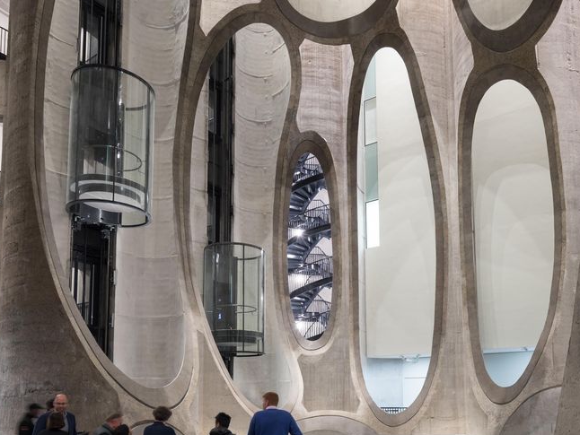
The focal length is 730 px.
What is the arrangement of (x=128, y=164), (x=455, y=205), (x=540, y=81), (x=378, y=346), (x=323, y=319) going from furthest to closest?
(x=323, y=319)
(x=378, y=346)
(x=455, y=205)
(x=540, y=81)
(x=128, y=164)

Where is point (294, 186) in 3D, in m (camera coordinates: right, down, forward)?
(0.22, -1.73, 40.31)

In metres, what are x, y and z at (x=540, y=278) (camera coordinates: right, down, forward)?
(7.26, 1.78, 21.23)

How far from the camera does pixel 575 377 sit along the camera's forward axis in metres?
8.49

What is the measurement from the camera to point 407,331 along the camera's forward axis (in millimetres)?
29294

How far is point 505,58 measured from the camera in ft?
62.1

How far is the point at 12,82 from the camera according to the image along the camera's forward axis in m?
16.5

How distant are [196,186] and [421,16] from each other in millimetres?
9368

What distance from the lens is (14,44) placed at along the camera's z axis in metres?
16.7

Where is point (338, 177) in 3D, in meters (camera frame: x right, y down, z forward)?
(1.65, -1.39, 25.20)

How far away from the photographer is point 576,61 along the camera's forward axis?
1933cm

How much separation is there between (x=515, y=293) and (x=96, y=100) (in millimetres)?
13972

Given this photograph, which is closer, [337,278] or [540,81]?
[540,81]

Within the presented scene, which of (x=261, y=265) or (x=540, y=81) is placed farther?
(x=261, y=265)

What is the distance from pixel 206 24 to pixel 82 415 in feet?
39.1

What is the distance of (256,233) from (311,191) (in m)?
14.8

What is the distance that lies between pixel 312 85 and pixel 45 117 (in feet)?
36.6

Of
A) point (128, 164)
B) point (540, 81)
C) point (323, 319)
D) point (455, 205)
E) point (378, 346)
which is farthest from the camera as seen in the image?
point (323, 319)

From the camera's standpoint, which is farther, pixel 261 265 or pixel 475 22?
pixel 261 265

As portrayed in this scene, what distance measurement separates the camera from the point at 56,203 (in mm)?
16903

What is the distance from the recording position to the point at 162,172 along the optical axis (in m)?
19.7

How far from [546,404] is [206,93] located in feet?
53.9

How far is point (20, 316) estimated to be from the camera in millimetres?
14942
